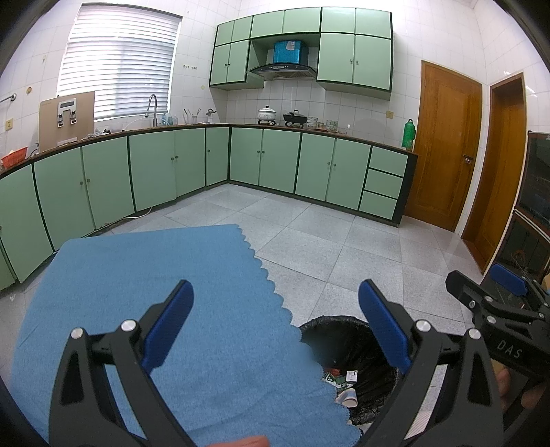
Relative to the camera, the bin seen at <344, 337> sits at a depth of fifty-seven centimetres.
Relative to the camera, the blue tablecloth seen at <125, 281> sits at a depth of thirty-four centimetres.
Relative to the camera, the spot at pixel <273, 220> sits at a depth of one hundred eighty-five centimetres.
